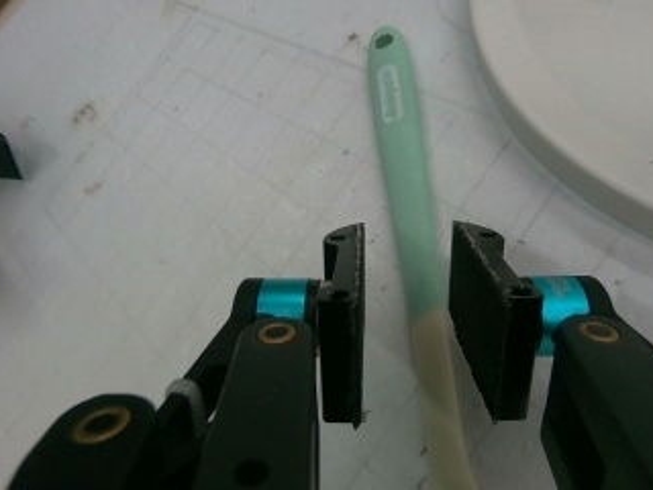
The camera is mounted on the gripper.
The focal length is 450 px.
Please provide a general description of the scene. A black two-jaw gripper is positioned above a pale, marked surface, with a long two-tone utensil lying between its jaws. The utensil has a light green handle with a hole at its end and a cream-coloured lower section. Part of a round, off-white object is visible at the upper right.
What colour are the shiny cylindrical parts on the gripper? The shiny cylindrical parts on the gripper are bright turquoise blue.
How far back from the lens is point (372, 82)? approximately 15.6 centimetres
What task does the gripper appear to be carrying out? Apparently grasping or releasing a long-handled utensil.
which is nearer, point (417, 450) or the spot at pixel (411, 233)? point (417, 450)
